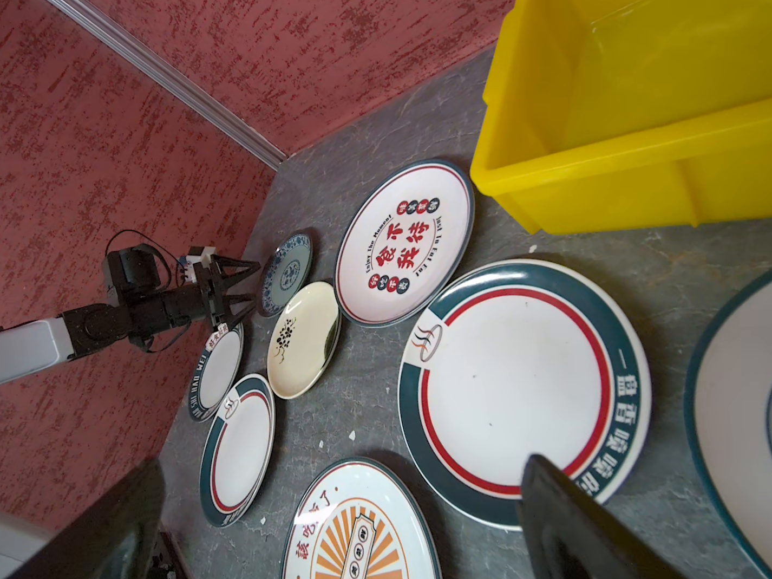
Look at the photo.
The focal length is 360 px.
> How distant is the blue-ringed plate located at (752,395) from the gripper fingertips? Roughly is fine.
22 cm
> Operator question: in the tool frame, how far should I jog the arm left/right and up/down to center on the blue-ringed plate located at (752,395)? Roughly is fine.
21 cm right; 4 cm down
